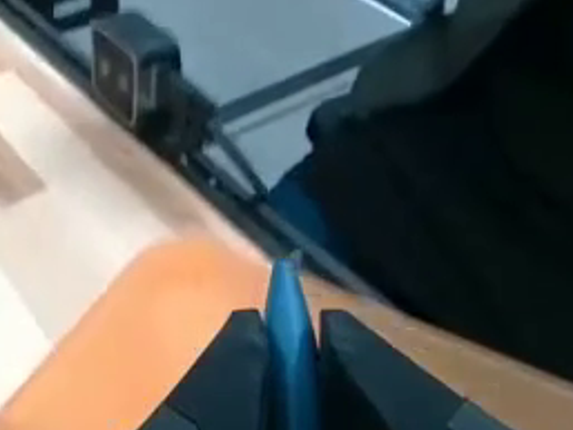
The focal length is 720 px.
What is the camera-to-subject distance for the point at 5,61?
43.5cm

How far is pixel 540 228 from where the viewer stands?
657 millimetres

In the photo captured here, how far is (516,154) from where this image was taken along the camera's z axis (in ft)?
2.249

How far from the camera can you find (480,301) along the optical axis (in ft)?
2.072

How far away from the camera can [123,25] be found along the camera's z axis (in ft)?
1.186

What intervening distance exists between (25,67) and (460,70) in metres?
0.422

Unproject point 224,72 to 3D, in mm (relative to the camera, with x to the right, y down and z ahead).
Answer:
(-181, -404, 2041)

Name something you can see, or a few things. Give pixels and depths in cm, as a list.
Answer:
- dark blue pen (284, 324): 10.0 cm
- orange bin (148, 330): 24.2 cm

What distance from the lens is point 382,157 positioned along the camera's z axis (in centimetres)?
72.0

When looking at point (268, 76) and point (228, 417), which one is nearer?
point (228, 417)

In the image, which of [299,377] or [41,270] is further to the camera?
[41,270]

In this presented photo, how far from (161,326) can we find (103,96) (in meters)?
0.185

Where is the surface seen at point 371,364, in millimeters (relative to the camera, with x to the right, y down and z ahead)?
(10, 18, 86)

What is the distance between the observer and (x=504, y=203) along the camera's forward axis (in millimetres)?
673

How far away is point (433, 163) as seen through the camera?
2.315ft

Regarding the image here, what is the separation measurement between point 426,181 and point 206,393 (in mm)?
634

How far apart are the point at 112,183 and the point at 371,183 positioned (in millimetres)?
391
